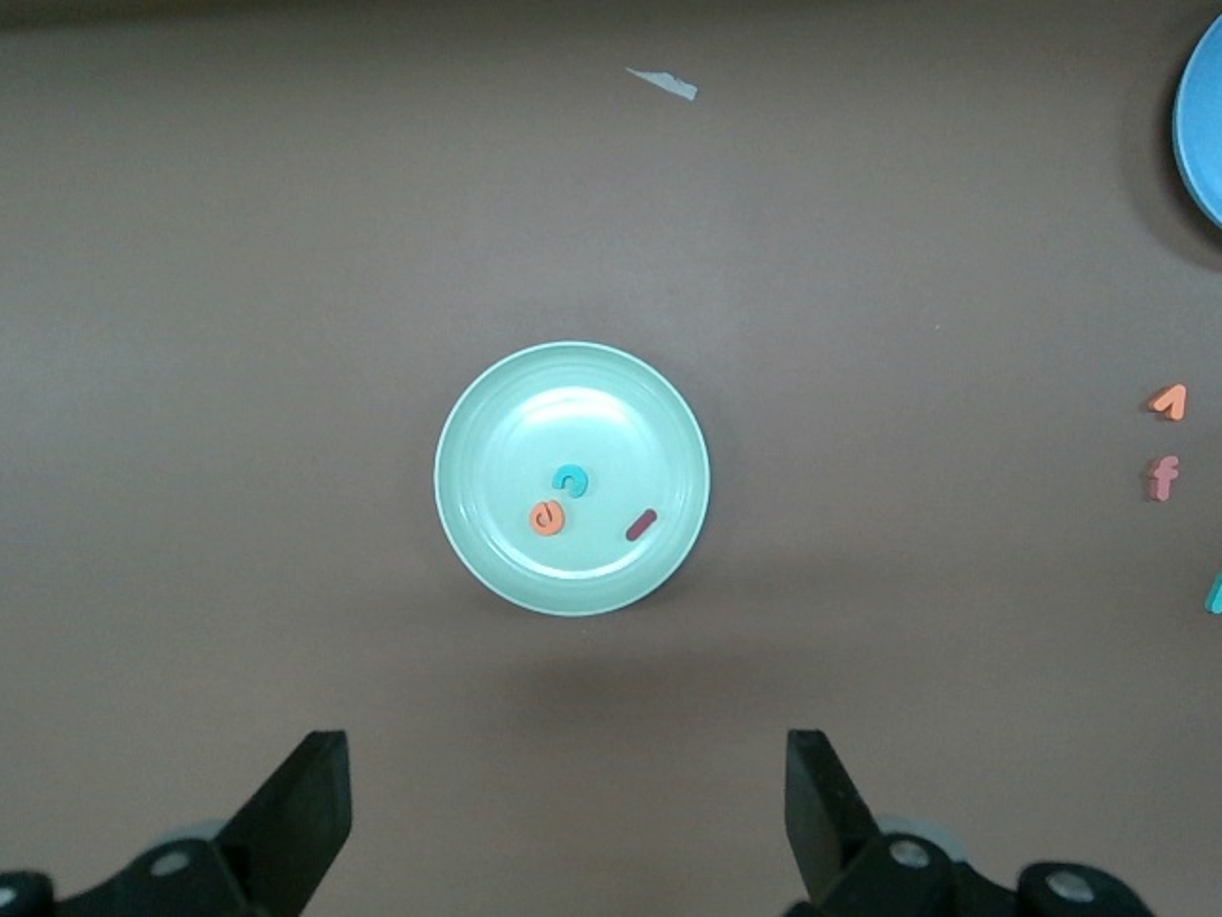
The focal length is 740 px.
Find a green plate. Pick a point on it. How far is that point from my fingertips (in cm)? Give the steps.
Where the fingertips would meet: at (570, 746), depth: about 16.4 cm
Green plate: at (573, 402), depth: about 54.5 cm
Forward = object depth - fingertip depth = 54.5 - 16.4 = 38.1 cm
Right of the fingertips: about -2.1 cm
Down from the fingertips: about -11.0 cm
Distance = sqrt(forward^2 + right^2 + down^2) = sqrt(38.1^2 + (-2.1)^2 + (-11.0)^2) = 39.7 cm
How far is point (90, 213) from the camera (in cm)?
55.2
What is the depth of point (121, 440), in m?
0.561
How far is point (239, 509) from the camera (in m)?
0.562
